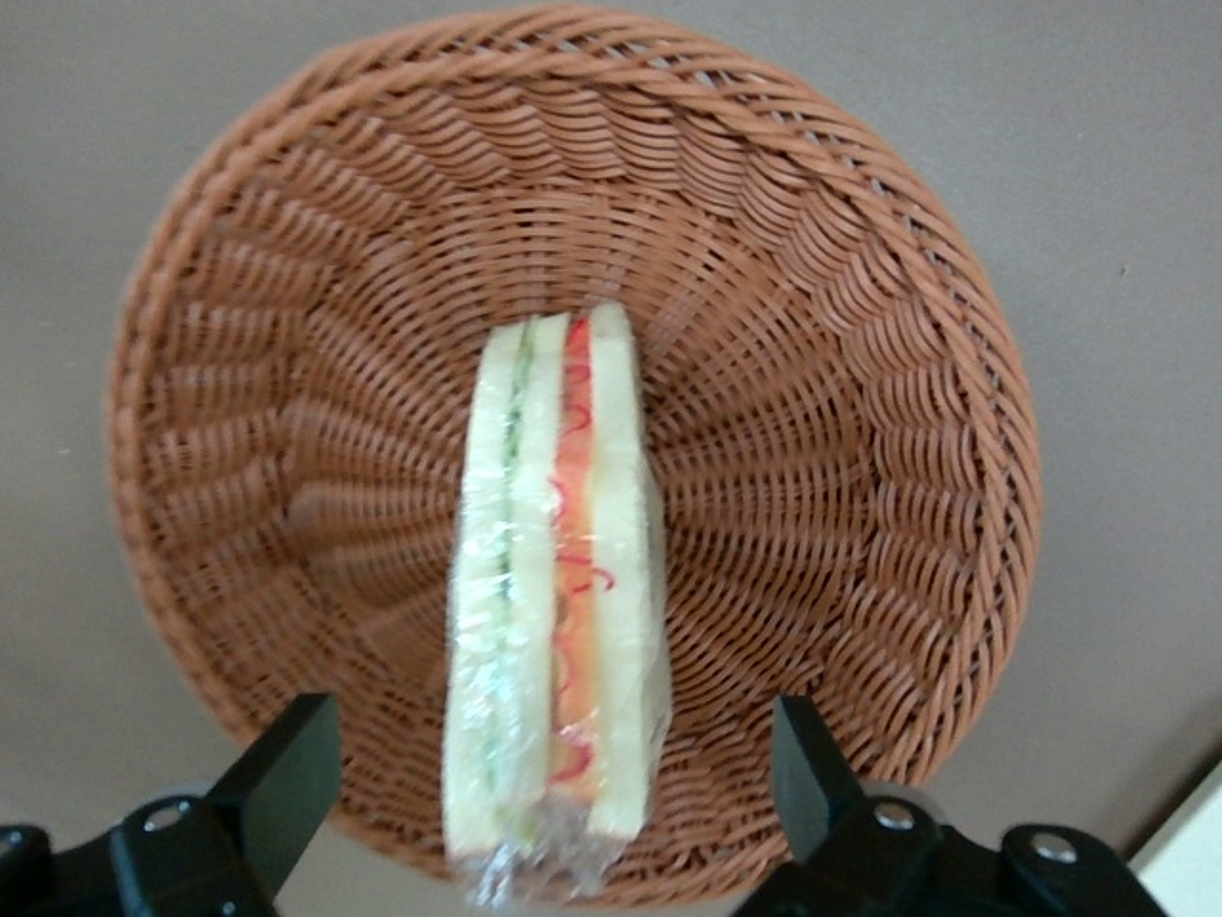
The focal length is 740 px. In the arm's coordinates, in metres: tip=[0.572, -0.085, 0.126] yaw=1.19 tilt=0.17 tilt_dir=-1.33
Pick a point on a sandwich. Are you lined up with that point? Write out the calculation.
Sandwich: pixel (558, 595)
Spot straight below the gripper: (577, 659)
Offset right in the image: about -0.007 m
Offset up in the image: about 0.012 m
Image right, in the arm's axes = (cos(yaw), sin(yaw)) = (cos(1.19), sin(1.19)) = (0.372, 0.928)
Image up, in the arm's axes = (-sin(yaw), cos(yaw)) = (-0.928, 0.372)
Move = offset right * image right + offset up * image up = -0.007 * (0.372, 0.928) + 0.012 * (-0.928, 0.372) = (-0.014, -0.002) m
Goal = tip + move = (0.572, -0.085) + (-0.014, -0.002) = (0.558, -0.087) m
Distance to move = sqrt((-0.014)^2 + (-0.002)^2) = 0.014 m
Lined up (within 0.02 m)? 0.014 < 0.02, so yes
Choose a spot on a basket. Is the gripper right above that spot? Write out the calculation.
Basket: pixel (823, 325)
Spot straight below the gripper: (577, 659)
Offset right in the image: about 0.066 m
Offset up in the image: about 0.075 m
Image right, in the arm's axes = (cos(yaw), sin(yaw)) = (cos(1.19), sin(1.19)) = (0.372, 0.928)
Image up, in the arm's axes = (-sin(yaw), cos(yaw)) = (-0.928, 0.372)
Move = offset right * image right + offset up * image up = 0.066 * (0.372, 0.928) + 0.075 * (-0.928, 0.372) = (-0.045, 0.089) m
Goal = tip + move = (0.572, -0.085) + (-0.045, 0.089) = (0.527, 0.004) m
Distance to move = sqrt((-0.045)^2 + 0.089^2) = 0.100 m
Lined up (within 0.02 m)? 0.100 >= 0.02, so no
